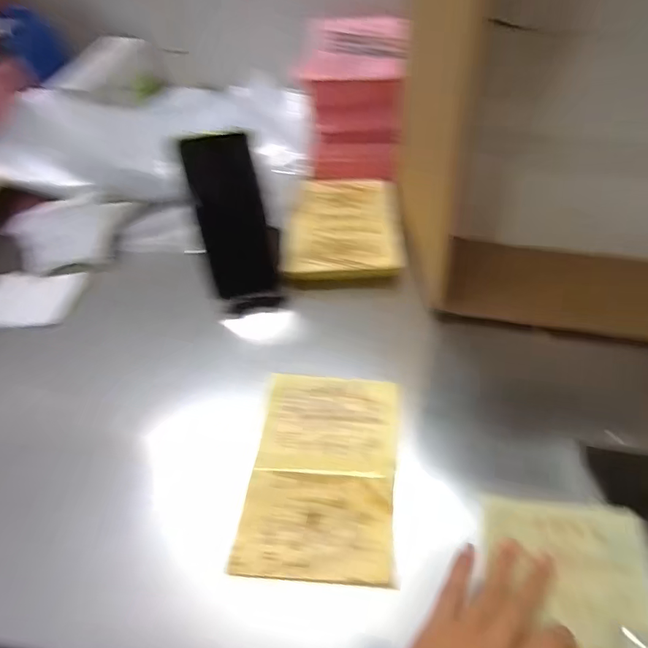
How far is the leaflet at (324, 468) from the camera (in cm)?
35.7
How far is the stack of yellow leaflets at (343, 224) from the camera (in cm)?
52.1
